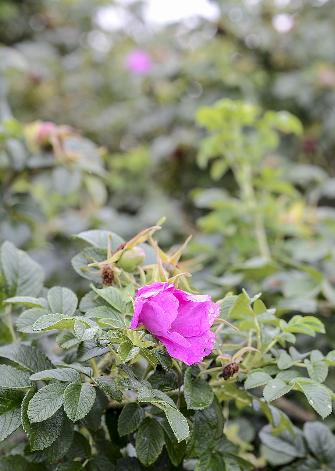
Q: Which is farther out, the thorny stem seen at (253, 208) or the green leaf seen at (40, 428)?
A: The thorny stem.
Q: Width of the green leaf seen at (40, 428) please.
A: 2 centimeters.
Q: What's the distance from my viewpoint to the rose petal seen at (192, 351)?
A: 37 centimeters.
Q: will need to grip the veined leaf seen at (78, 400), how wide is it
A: 2 centimeters.
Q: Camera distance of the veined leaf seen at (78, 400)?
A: 36 centimeters.
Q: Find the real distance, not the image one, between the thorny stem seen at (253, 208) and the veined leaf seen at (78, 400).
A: 44 centimeters.
